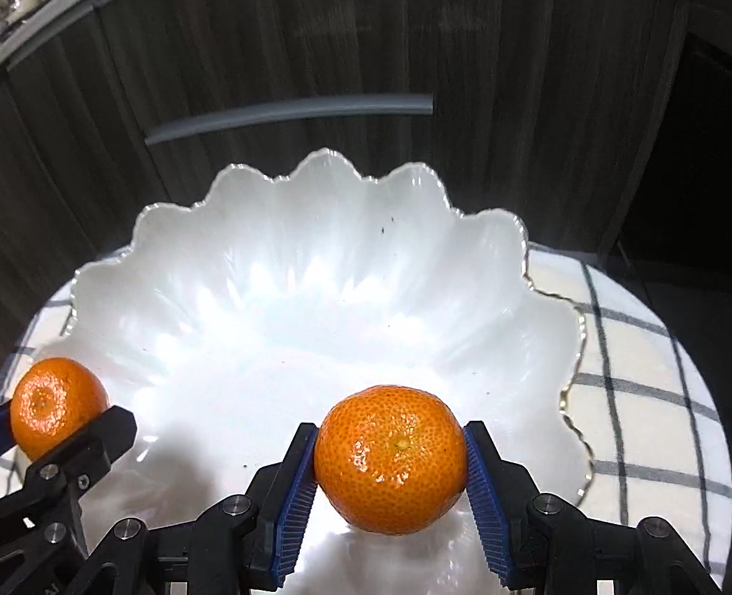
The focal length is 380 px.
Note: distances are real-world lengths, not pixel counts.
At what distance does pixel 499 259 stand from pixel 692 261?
1.640 feet

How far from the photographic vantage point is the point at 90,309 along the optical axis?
19.8cm

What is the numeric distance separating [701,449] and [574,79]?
57.9 centimetres

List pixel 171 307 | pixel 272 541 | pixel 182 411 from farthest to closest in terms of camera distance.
pixel 171 307, pixel 182 411, pixel 272 541

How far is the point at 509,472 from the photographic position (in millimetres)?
80

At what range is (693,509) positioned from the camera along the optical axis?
0.427ft

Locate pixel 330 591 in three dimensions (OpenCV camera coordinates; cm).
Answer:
(-1.8, 12.8, 13.1)

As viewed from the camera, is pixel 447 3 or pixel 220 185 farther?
pixel 447 3

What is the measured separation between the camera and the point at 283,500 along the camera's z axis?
0.242 ft

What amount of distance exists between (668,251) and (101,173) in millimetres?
1186

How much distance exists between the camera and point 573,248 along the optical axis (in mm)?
775

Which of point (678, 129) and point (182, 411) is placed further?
point (678, 129)

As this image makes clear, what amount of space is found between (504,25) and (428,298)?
50.7 centimetres

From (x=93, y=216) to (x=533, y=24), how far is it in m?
1.093

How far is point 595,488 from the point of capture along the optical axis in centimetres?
15.4

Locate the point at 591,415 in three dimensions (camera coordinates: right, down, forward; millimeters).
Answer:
(126, 64, 179)

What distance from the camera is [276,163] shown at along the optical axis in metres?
0.710

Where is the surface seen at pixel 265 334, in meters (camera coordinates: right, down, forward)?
(-0.062, 0.022, 0.231)

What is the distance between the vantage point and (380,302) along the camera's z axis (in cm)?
23.0

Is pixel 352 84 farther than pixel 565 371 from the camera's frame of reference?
Yes

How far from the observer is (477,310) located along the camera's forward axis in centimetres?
18.8

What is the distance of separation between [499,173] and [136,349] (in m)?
0.658

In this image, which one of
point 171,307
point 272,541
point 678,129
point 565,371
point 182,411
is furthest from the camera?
point 678,129
